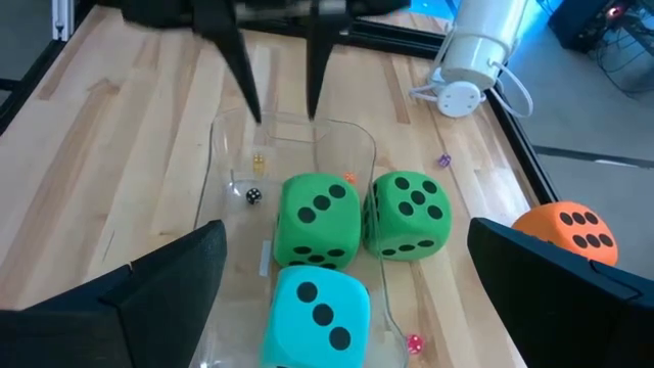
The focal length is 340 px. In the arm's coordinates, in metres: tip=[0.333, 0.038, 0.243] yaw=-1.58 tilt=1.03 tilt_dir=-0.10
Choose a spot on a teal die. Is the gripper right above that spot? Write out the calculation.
Teal die: pixel (319, 321)
Going straight down, the gripper lands at: (303, 352)
Error right in the picture ≈ 0.012 m
Error up in the picture ≈ 0.023 m
Picture right, in the arm's axes = (cos(yaw), sin(yaw)) = (cos(-1.58), sin(-1.58)) = (-0.009, -1.000)
Picture up, in the arm's axes = (-sin(yaw), cos(yaw)) = (1.000, -0.009)
Move = error right × picture right + error up × picture up = 0.012 × (-0.009, -1.000) + 0.023 × (1.000, -0.009) = (0.023, -0.012) m
Goal = tip + move = (0.333, 0.038) + (0.023, -0.012) = (0.356, 0.026) m
Distance to move = √(0.023² + (-0.012)²) = 0.026 m
Lined up (within 0.02 m)? 0.026 ≥ 0.02, so no
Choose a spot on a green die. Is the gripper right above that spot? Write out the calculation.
Green die: pixel (319, 220)
Going straight down, the gripper lands at: (303, 352)
Error right in the picture ≈ 0.011 m
Error up in the picture ≈ 0.113 m
Picture right, in the arm's axes = (cos(yaw), sin(yaw)) = (cos(-1.58), sin(-1.58)) = (-0.009, -1.000)
Picture up, in the arm's axes = (-sin(yaw), cos(yaw)) = (1.000, -0.009)
Move = error right × picture right + error up × picture up = 0.011 × (-0.009, -1.000) + 0.113 × (1.000, -0.009) = (0.113, -0.012) m
Goal = tip + move = (0.333, 0.038) + (0.113, -0.012) = (0.446, 0.026) m
Distance to move = √(0.113² + (-0.012)²) = 0.114 m
Lined up (within 0.02 m)? 0.114 ≥ 0.02, so no
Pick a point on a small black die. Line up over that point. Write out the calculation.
Small black die: pixel (252, 195)
Going straight down, the gripper lands at: (303, 352)
Error right in the picture ≈ -0.060 m
Error up in the picture ≈ 0.177 m
Picture right, in the arm's axes = (cos(yaw), sin(yaw)) = (cos(-1.58), sin(-1.58)) = (-0.009, -1.000)
Picture up, in the arm's axes = (-sin(yaw), cos(yaw)) = (1.000, -0.009)
Move = error right × picture right + error up × picture up = -0.060 × (-0.009, -1.000) + 0.177 × (1.000, -0.009) = (0.178, 0.058) m
Goal = tip + move = (0.333, 0.038) + (0.178, 0.058) = (0.511, 0.096) m
Distance to move = √(0.178² + 0.058²) = 0.187 m
Lined up before the move (within 0.02 m)? 0.187 ≥ 0.02, so no
